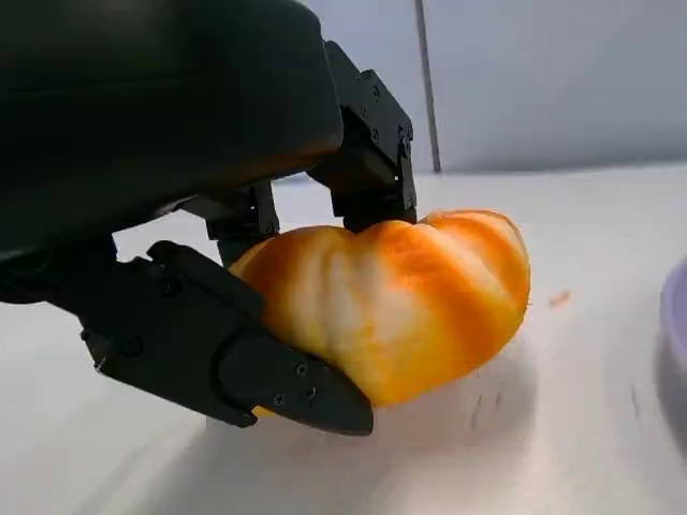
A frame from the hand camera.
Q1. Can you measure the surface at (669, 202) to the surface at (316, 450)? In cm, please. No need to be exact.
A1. Approximately 27 cm.

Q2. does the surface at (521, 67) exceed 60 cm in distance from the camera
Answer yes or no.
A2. No.

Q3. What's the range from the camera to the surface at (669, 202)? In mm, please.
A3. Approximately 270 mm.

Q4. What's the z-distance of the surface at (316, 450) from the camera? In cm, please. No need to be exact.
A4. Approximately 16 cm.

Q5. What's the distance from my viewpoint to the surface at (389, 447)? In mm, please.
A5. Approximately 151 mm.

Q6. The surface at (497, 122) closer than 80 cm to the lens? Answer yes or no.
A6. Yes.

